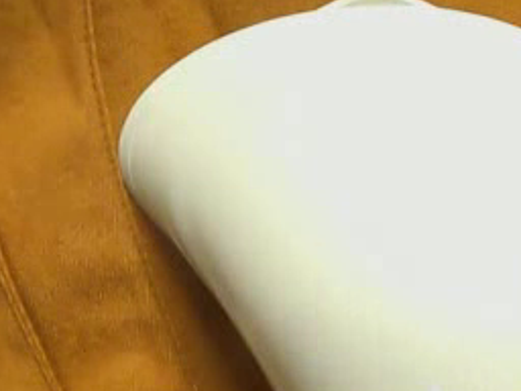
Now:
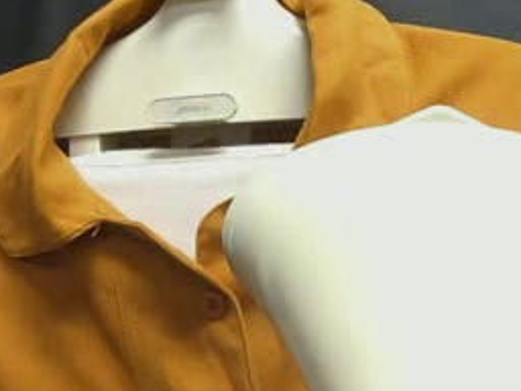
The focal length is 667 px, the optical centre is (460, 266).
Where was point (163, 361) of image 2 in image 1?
out of view
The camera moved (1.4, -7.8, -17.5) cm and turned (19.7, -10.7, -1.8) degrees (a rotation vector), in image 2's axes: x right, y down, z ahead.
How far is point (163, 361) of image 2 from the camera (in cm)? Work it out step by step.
Match in image 1: out of view, so can't triangulate
Depth ≈ 30.0 cm
